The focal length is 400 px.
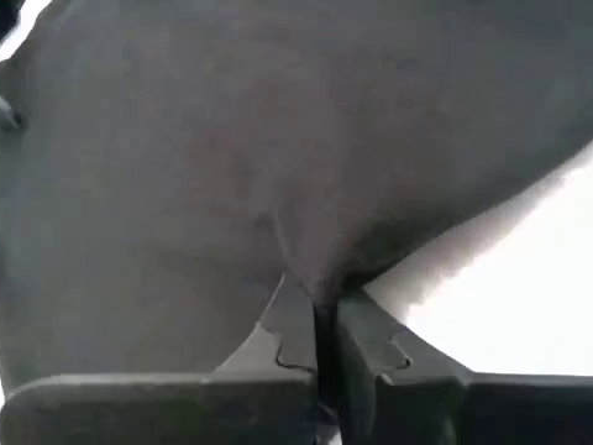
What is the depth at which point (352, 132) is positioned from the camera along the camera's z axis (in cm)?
12.5

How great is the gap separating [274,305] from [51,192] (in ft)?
0.56

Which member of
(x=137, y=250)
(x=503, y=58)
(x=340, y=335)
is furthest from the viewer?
(x=137, y=250)

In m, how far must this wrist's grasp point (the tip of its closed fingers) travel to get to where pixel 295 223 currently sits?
0.03

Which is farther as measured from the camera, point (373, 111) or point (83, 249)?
point (83, 249)

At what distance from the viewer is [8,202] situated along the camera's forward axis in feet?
0.70

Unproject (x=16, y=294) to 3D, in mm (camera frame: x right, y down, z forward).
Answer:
(-138, 36, 190)

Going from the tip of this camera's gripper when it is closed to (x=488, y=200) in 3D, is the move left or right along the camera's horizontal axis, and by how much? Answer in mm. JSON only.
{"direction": "right", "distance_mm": 43}

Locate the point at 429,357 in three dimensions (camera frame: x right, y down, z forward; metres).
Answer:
(0.021, 0.021, 0.063)

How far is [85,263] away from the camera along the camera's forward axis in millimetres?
170

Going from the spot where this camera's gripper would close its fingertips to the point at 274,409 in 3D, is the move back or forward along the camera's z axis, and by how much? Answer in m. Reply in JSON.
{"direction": "back", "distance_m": 0.074}

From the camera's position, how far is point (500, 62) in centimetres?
11.2

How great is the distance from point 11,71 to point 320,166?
0.25m

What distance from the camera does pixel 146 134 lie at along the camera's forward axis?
176 millimetres

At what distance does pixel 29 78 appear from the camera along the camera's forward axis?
24.4 cm

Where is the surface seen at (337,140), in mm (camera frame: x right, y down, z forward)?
(13, -26, 127)

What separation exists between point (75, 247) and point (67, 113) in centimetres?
8.5

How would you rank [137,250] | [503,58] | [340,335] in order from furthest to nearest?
[137,250], [503,58], [340,335]

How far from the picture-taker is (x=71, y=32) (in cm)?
24.2

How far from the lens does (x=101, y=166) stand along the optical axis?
18.5 centimetres

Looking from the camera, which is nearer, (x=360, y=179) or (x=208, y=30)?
(x=360, y=179)

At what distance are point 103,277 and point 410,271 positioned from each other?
0.403ft

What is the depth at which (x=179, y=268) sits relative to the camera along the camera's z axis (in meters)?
0.14

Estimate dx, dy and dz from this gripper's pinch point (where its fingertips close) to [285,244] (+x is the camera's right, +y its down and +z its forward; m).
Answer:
(-0.009, -0.012, 0.016)

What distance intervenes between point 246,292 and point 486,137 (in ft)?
0.27

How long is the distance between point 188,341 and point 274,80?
0.322ft
